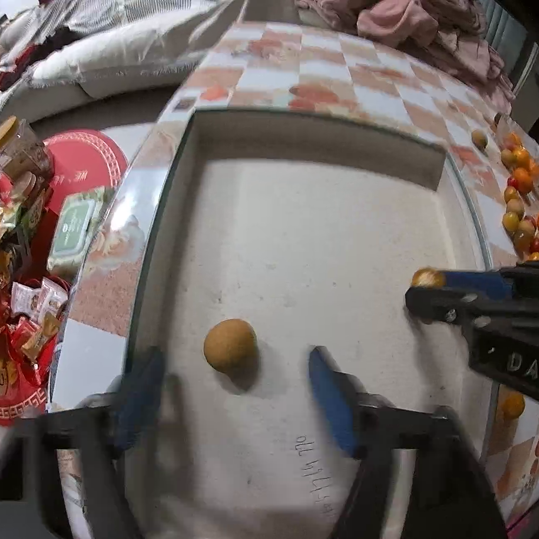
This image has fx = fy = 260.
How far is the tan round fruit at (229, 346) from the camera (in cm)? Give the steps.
True size ≈ 2.6 cm
Edges: (205, 359), (255, 333)
Size in the image = √((255 - 205)² + (359 - 333)²) = 56 px
Distance = focal length · true size / size in the image = 260 · 2.6 / 56 = 12.1 cm
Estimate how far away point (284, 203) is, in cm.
16.0
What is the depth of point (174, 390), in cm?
12.8
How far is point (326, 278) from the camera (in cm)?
14.1
